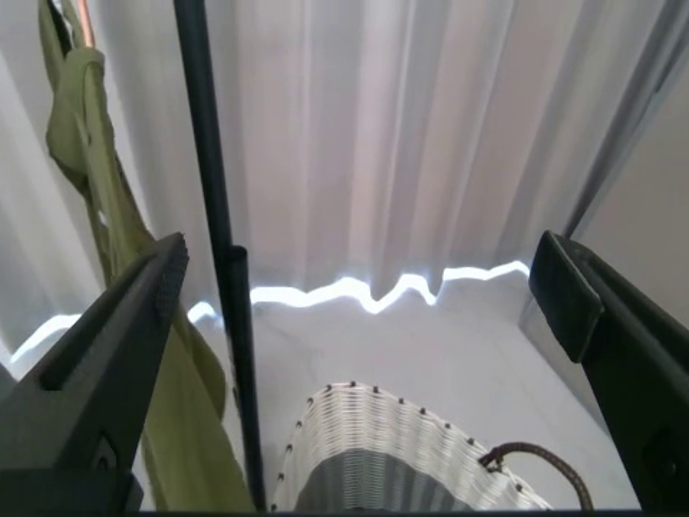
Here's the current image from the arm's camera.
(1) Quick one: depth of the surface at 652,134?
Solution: 111.7 cm
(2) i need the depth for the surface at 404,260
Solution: 148.9 cm
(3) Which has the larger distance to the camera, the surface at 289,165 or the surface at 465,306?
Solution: The surface at 465,306
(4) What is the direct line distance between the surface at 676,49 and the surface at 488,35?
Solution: 44.0 cm
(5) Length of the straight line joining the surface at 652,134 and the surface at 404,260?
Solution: 72.1 cm
